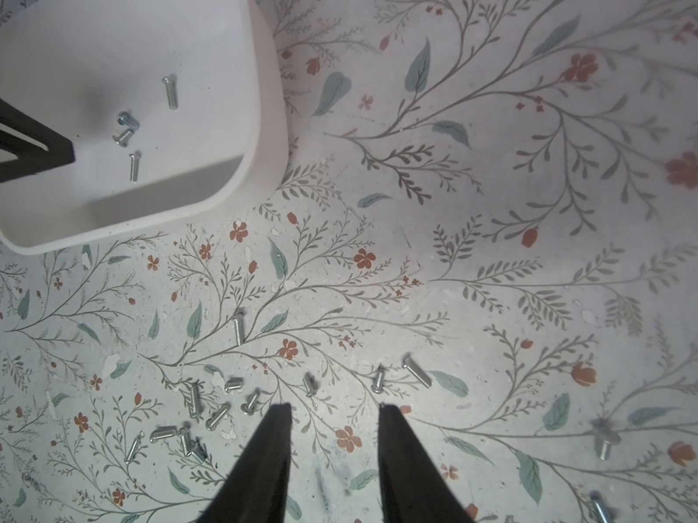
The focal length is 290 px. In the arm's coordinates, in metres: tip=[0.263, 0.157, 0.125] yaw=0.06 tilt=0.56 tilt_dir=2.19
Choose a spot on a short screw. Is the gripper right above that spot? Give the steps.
Short screw: at (381, 371)
Going straight down, the gripper lands at: (386, 334)
Error right in the image ≈ -0.003 m
Error up in the image ≈ -0.023 m
Image right, in the arm's axes = (cos(yaw), sin(yaw)) = (cos(0.06), sin(0.06)) = (0.998, 0.060)
Image up, in the arm's axes = (-sin(yaw), cos(yaw)) = (-0.060, 0.998)
Move = error right × image right + error up × image up = -0.003 × (0.998, 0.060) + (-0.023) × (-0.060, 0.998) = (-0.002, -0.023) m
Goal = tip + move = (0.263, 0.157) + (-0.002, -0.023) = (0.261, 0.134) m
Distance to move = √((-0.002)² + (-0.023)²) = 0.023 m
Lined up (within 0.02 m)? 0.023 ≥ 0.02, so no
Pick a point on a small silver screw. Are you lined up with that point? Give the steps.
Small silver screw: at (169, 80)
Going straight down, the gripper lands at: (386, 334)
Error right in the image ≈ -0.179 m
Error up in the image ≈ 0.187 m
Image right, in the arm's axes = (cos(yaw), sin(yaw)) = (cos(0.06), sin(0.06)) = (0.998, 0.060)
Image up, in the arm's axes = (-sin(yaw), cos(yaw)) = (-0.060, 0.998)
Move = error right × image right + error up × image up = -0.179 × (0.998, 0.060) + 0.187 × (-0.060, 0.998) = (-0.190, 0.176) m
Goal = tip + move = (0.263, 0.157) + (-0.190, 0.176) = (0.073, 0.333) m
Distance to move = √((-0.190)² + 0.176²) = 0.259 m
Lined up (within 0.02 m)? 0.259 ≥ 0.02, so no
